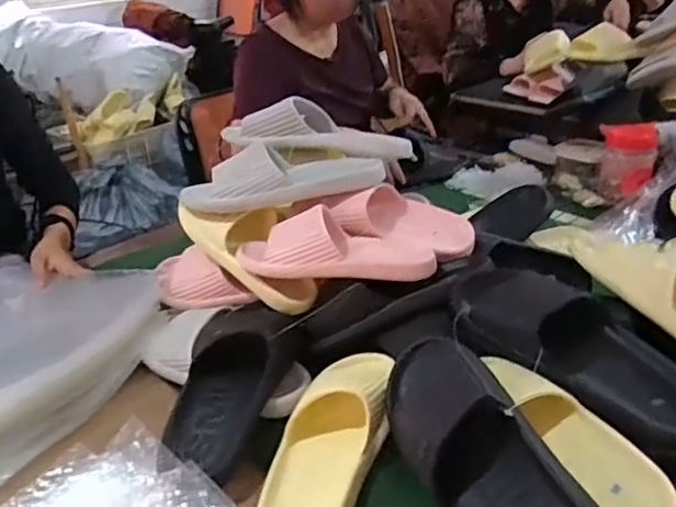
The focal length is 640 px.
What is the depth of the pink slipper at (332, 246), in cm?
79.8
